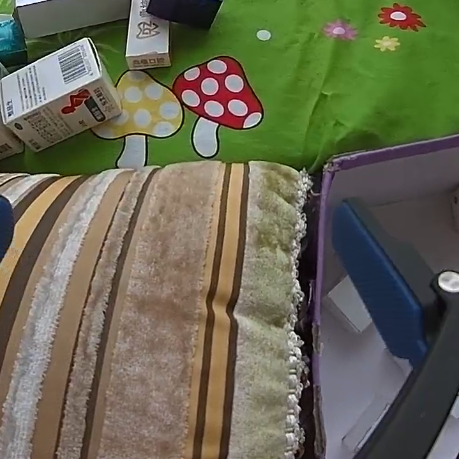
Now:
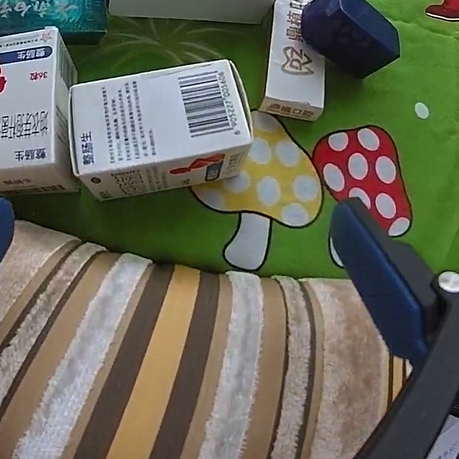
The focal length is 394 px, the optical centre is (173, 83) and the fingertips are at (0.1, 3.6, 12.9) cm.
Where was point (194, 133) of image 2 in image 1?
[67, 82]
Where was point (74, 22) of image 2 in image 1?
[6, 49]
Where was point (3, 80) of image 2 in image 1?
out of view
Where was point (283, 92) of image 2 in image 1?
[138, 51]
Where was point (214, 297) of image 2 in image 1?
[76, 187]
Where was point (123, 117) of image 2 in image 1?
[28, 86]
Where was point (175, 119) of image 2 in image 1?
[56, 78]
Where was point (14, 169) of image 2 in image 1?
out of view
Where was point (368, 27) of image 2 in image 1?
out of view
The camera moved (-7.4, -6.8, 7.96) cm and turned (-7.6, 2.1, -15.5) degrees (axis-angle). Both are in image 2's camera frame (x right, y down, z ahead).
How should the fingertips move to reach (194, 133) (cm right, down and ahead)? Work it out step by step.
Match in image 1: (67, 82)
Lens distortion: small
Without the rotation = (67, 82) rotated by (7.6, -2.1, 15.5) degrees = (61, -1)
Disparity in y = -1 - 133 = -134 px
Pixels from centre = -1 - 83 = -84 px
Depth = (focal length · move down - pixels from centre · move ahead) / disparity = (394 · (-6.8) - (-84) · 7.96) / (-134) = (-2679.2 - (-668.64)) / (-134) = -2010.56 / (-134) = 15.0 cm
Right of the camera = (x - centre x) · depth / focal length = (194 - 173) · 15.0 / 394 = 0.8 cm
Down from the camera = (y - centre y) · depth / focal length = (133 - 83) · 15.0 / 394 = 1.9 cm
Offset = (right, down, depth) - fingertips = (0.8, 1.9, 15.0) - (0.1, 3.6, 12.9) = (0.7, -1.7, 2.1) cm
Between the fingers? no
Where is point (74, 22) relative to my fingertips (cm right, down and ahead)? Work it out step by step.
Match in image 1: (6, 49)
Lens distortion: too large to triangulate
Depth by eye ≈ 18.9 cm
Right of the camera ≈ -4.9 cm
Down from the camera ≈ -3.0 cm
Offset = (right, down, depth) - fingertips = (-4.9, -3.0, 18.9) - (0.1, 3.6, 12.9) = (-5.0, -6.6, 6.0) cm
Between the fingers? no
